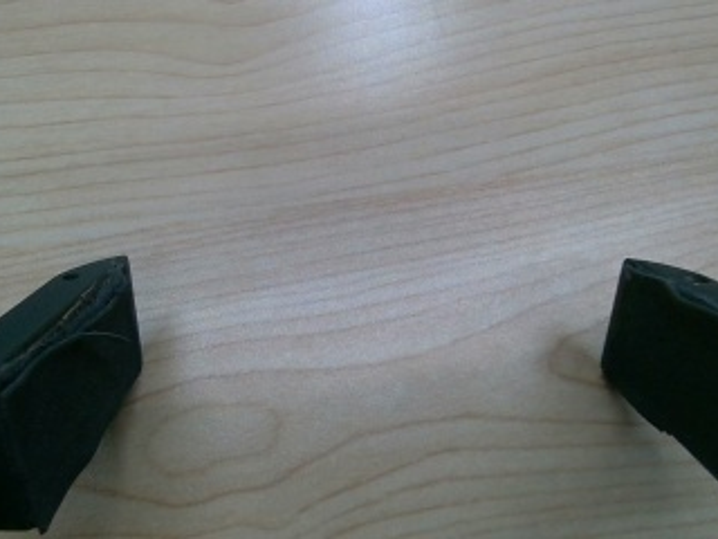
<question>How far does the camera sit from the spot at pixel x=299, y=499 in inches? Round it.</question>
<answer>3</answer>
<question>8 inches — is the spot at pixel x=189, y=232 closer than that to the camera? Answer yes or no.</question>
<answer>Yes.</answer>
<question>What's the distance to the spot at pixel x=577, y=329 from the camera position in inches? Round it.</question>
<answer>4</answer>
<question>Find the distance between the spot at pixel x=384, y=457 and the camera. In inches, please. Round it.</question>
<answer>4</answer>
<question>Camera distance of the spot at pixel x=703, y=66 in inches? Round it.</question>
<answer>5</answer>
<question>Estimate the distance between the camera and the spot at pixel x=245, y=452. In inches, please. Round it.</question>
<answer>4</answer>
<question>Checking: how far is the spot at pixel x=584, y=468 from my camera right now in inches? Round it.</question>
<answer>4</answer>
